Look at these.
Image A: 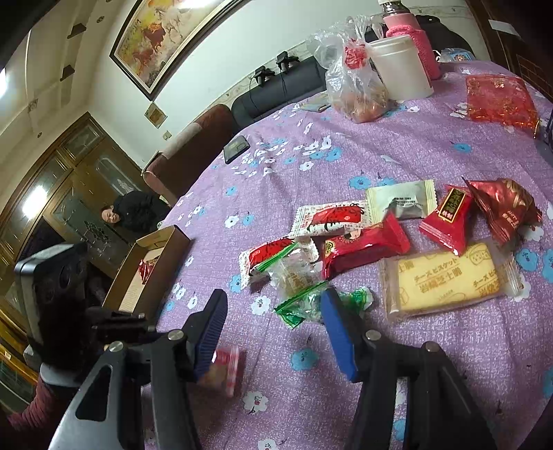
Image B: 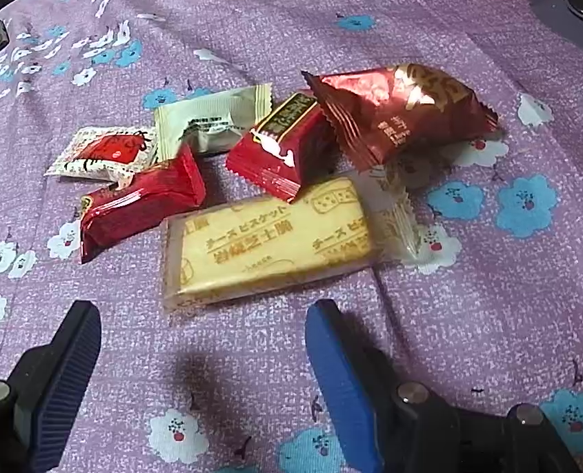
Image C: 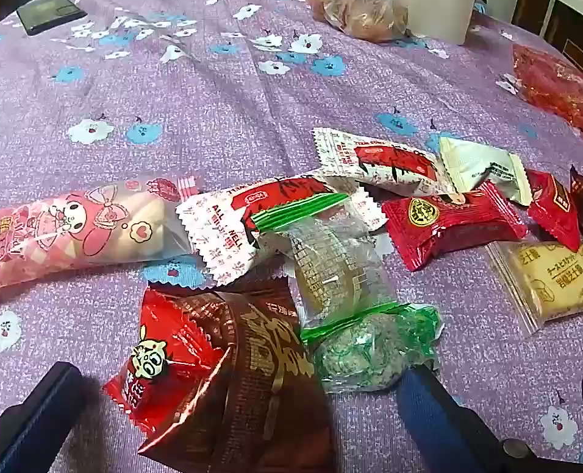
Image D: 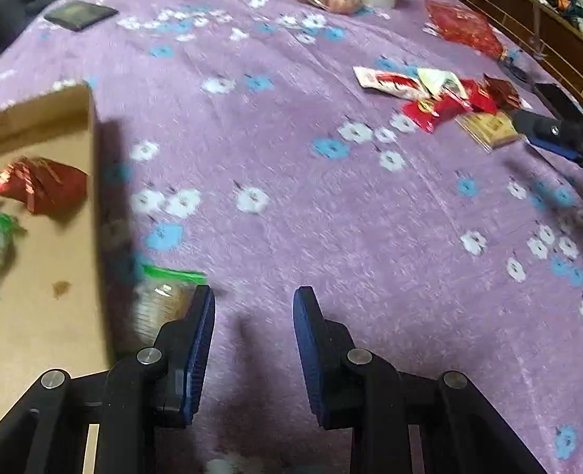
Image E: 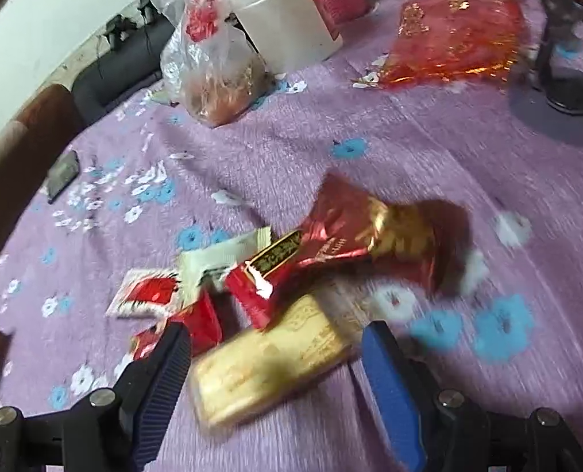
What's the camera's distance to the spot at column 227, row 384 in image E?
The camera is 138 millimetres from the spot at column 227, row 384 in image E.

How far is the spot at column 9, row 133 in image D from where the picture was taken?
Around 170 millimetres.

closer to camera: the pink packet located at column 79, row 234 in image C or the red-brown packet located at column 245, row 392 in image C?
Looks like the red-brown packet.

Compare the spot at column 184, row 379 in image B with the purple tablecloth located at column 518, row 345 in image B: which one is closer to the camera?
The purple tablecloth located at column 518, row 345 in image B, I think.

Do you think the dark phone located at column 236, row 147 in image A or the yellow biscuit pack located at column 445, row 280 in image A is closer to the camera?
That would be the yellow biscuit pack.

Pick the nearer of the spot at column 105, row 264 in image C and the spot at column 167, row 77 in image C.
The spot at column 105, row 264 in image C, I think.

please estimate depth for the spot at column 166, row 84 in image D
About 240 millimetres from the camera.

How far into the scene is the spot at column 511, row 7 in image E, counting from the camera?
About 200 millimetres from the camera.

